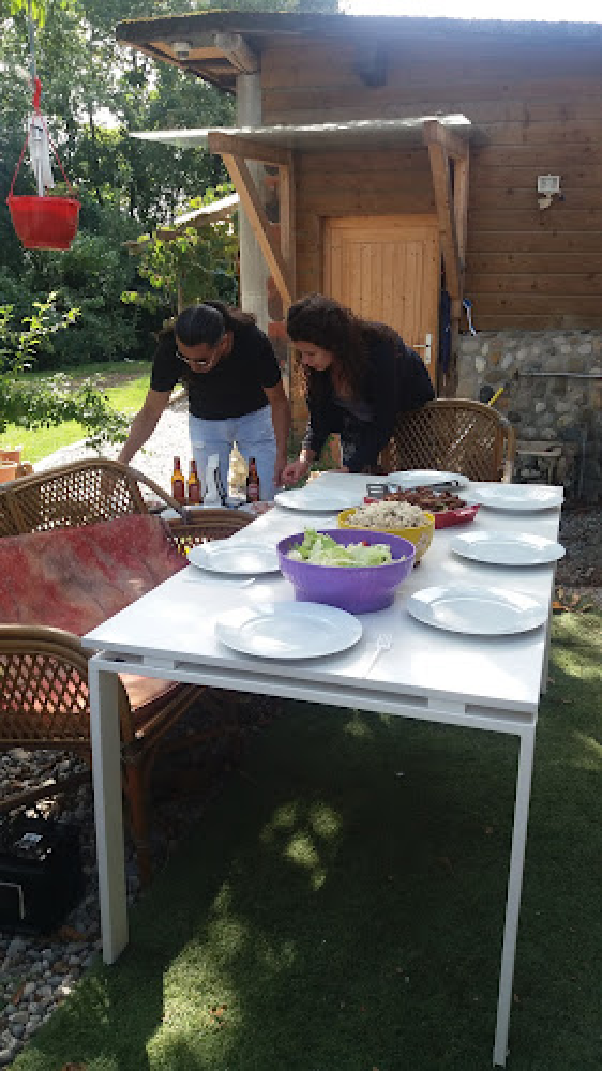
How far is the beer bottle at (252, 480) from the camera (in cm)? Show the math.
Edge pixels: (252, 457), (252, 502)
Physical size ≈ 19.8 cm
Size in the image = 502 - 457 = 45 px
Focal length ≈ 870 px
Distance from the camera = focal length · physical size / size in the image = 870 · 19.8 / 45 = 382.8 cm
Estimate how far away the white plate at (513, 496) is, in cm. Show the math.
Edge pixels: (464, 496), (563, 500)
Physical size ≈ 34.3 cm
Size in the image = √((563 - 464)² + (500 - 496)²) = 99 px
Distance from the camera = focal length · physical size / size in the image = 870 · 34.3 / 99 = 301.4 cm
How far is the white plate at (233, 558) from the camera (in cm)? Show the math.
Edge pixels: (187, 556), (278, 560)
Physical size ≈ 24.4 cm
Size in the image = √((278 - 187)² + (560 - 556)²) = 91 px
Distance from the camera = focal length · physical size / size in the image = 870 · 24.4 / 91 = 233.3 cm
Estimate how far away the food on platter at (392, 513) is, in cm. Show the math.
Edge pixels: (339, 516), (432, 516)
Physical size ≈ 24.8 cm
Size in the image = 432 - 339 = 93 px
Distance from the camera = focal length · physical size / size in the image = 870 · 24.8 / 93 = 232.0 cm
